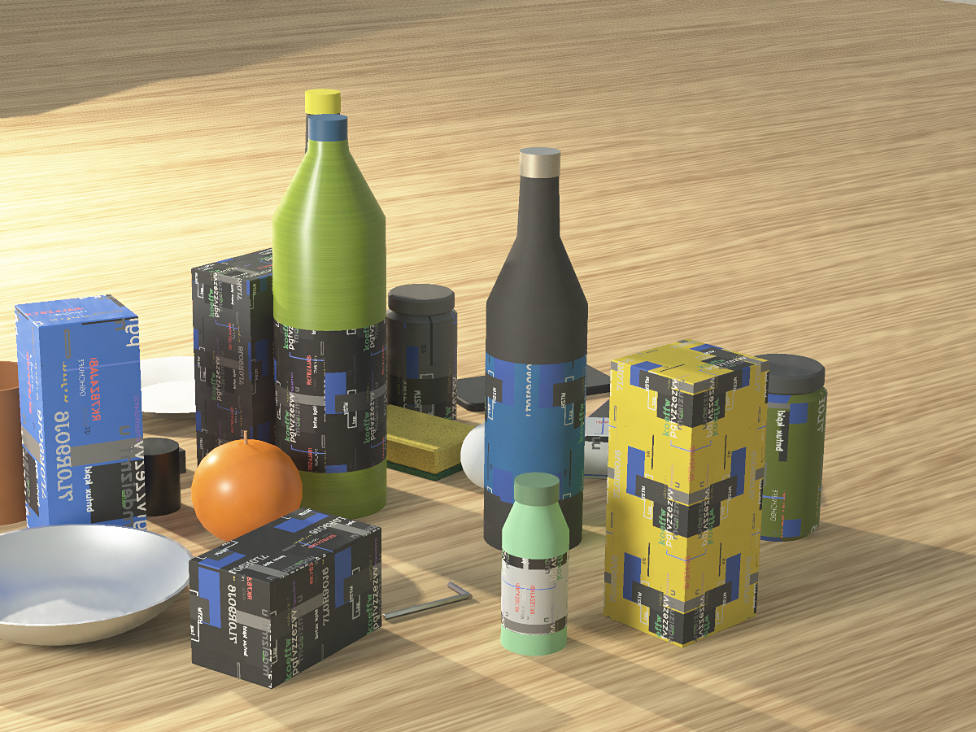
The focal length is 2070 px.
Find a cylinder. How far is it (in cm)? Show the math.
Pixel: (162, 476)
Edges: (160, 438), (163, 515)
Size in the image = sqrt((163 - 160)^2 + (515 - 438)^2) = 77 px
Physical size: about 6.1 cm
Distance = focal length * physical size / size in the image = 2070 * 6.1 / 77 = 164.0 cm
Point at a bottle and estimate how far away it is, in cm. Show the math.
Pixel: (535, 358)
Edges: (485, 348), (586, 349)
Size in the image = sqrt((586 - 485)^2 + (349 - 348)^2) = 101 px
Physical size: about 7.5 cm
Distance = focal length * physical size / size in the image = 2070 * 7.5 / 101 = 153.7 cm
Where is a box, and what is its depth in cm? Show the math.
Pixel: (80, 412)
Edges: (75, 298), (84, 523)
Size in the image = sqrt((84 - 75)^2 + (523 - 298)^2) = 225 px
Physical size: about 16.6 cm
Distance = focal length * physical size / size in the image = 2070 * 16.6 / 225 = 152.7 cm
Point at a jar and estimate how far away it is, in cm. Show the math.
Pixel: (793, 447)
Edges: (789, 354), (796, 539)
Size in the image = sqrt((796 - 789)^2 + (539 - 354)^2) = 185 px
Physical size: about 14.1 cm
Distance = focal length * physical size / size in the image = 2070 * 14.1 / 185 = 157.8 cm
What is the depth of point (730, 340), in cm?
212.2
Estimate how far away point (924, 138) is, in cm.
321.0
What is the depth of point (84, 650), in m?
1.388
